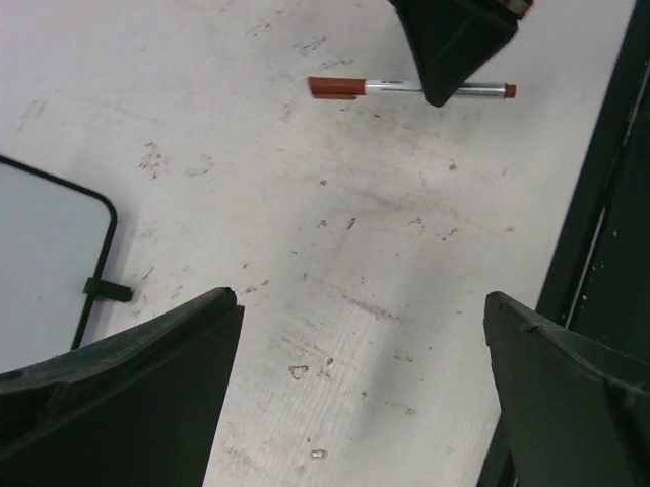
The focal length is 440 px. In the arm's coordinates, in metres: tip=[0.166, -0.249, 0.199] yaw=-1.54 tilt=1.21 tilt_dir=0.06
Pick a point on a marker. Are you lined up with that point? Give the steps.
Marker: at (330, 88)
Where the gripper would land if lowered vertically: (385, 350)
Error right in the picture: about -0.036 m
Error up in the picture: about 0.173 m
Picture right, in the arm's axes = (cos(yaw), sin(yaw)) = (cos(-1.54), sin(-1.54)) = (0.031, -1.000)
Picture up, in the arm's axes = (-sin(yaw), cos(yaw)) = (1.000, 0.031)
Move = error right * picture right + error up * picture up = -0.036 * (0.031, -1.000) + 0.173 * (1.000, 0.031) = (0.172, 0.041) m
Target = tip + move = (0.166, -0.249) + (0.172, 0.041) = (0.338, -0.208) m
Length of the move = sqrt(0.172^2 + 0.041^2) = 0.177 m
Lined up (within 0.02 m)? 0.177 >= 0.02, so no
